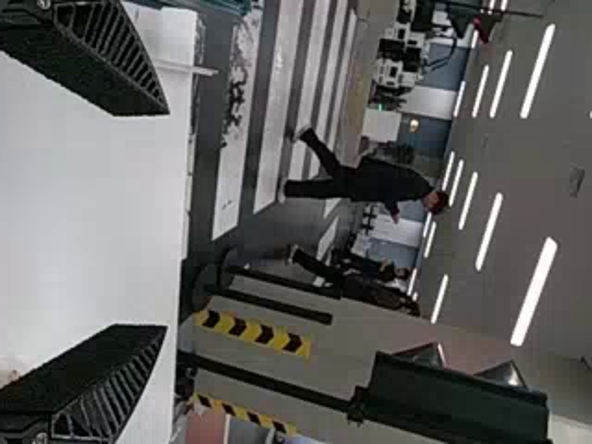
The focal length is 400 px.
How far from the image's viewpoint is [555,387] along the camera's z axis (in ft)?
8.022

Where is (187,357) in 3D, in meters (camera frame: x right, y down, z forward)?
(-0.487, 0.616, 1.831)

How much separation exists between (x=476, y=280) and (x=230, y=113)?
5238mm

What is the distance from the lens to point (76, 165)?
0.445m

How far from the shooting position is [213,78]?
2.222 meters

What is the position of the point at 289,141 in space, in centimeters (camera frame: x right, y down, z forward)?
(-5.9, -78.3, 390.7)

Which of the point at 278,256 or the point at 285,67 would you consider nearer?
the point at 285,67

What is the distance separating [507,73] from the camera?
736.0 centimetres

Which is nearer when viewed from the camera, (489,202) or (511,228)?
(511,228)

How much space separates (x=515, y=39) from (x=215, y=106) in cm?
728.7

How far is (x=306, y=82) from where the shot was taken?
13.095ft

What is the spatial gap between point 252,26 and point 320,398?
2193mm

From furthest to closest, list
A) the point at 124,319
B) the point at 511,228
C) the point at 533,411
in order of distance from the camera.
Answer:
the point at 511,228
the point at 533,411
the point at 124,319

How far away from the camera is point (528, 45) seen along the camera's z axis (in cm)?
632.1

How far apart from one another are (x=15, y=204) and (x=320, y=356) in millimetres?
2366

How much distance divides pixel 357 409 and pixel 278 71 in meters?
2.511

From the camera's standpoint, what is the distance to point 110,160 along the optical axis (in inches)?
19.39

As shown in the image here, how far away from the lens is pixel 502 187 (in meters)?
5.997

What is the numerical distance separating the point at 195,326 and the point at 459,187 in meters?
8.613

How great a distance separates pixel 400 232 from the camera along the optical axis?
573.49 inches

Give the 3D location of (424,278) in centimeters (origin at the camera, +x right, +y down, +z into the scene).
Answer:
(379.2, 166.6, 1168.4)

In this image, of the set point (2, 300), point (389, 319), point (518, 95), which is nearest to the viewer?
point (2, 300)

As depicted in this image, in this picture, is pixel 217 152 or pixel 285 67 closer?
pixel 217 152
